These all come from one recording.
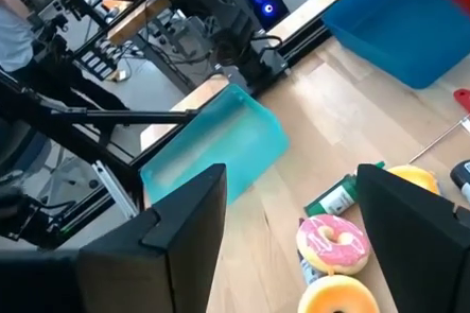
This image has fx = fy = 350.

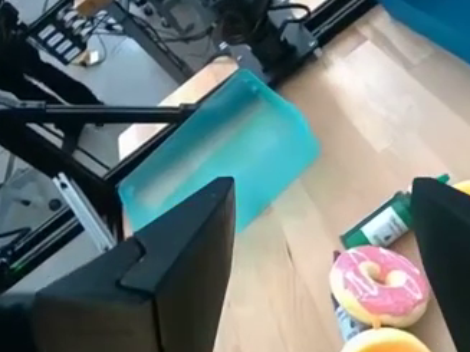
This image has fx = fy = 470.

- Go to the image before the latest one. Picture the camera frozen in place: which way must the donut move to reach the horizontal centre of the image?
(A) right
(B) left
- B
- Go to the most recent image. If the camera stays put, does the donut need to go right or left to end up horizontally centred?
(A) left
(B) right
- A
